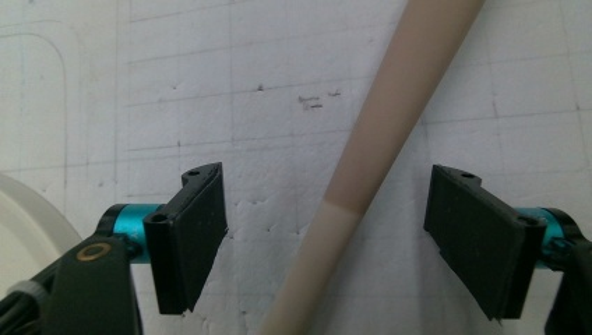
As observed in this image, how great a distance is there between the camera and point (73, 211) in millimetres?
133

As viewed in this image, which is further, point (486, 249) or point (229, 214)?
point (229, 214)

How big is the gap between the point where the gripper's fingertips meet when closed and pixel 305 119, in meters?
0.027

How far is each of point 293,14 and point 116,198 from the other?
0.107 metres

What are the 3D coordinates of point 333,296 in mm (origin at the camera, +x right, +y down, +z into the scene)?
(13, 46, 109)

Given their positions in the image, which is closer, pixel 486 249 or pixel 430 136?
pixel 486 249

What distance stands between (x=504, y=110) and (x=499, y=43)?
24mm

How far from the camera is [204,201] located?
0.266ft

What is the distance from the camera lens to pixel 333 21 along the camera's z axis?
4.66 inches

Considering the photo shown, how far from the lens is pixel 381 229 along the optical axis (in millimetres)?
108

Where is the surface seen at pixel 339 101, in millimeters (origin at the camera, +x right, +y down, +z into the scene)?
(17, -25, 115)

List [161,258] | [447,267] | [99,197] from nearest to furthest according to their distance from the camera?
[161,258] → [447,267] → [99,197]

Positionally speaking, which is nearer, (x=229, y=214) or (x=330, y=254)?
(x=330, y=254)

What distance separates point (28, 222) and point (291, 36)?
0.133 metres

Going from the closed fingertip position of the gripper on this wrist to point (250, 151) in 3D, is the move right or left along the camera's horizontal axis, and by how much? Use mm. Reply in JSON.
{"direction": "left", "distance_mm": 28}

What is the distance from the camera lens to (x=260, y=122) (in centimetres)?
12.0

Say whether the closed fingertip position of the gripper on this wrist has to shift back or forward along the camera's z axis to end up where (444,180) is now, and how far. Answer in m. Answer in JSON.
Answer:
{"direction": "back", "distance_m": 0.032}

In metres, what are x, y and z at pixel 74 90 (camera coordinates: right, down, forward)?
(-0.102, -0.036, 0.139)

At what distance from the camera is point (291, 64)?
12.0cm

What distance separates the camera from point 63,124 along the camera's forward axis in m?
0.138

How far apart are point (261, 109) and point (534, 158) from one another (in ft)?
0.320

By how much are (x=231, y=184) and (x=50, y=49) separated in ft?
0.372

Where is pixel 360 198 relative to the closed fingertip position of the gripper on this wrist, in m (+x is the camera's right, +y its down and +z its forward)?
(0.011, 0.002, -0.019)

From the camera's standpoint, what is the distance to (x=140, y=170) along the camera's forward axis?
0.128 metres

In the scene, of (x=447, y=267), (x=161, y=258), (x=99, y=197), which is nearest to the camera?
(x=161, y=258)

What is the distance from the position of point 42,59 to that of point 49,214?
0.075m

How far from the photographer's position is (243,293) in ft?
0.377
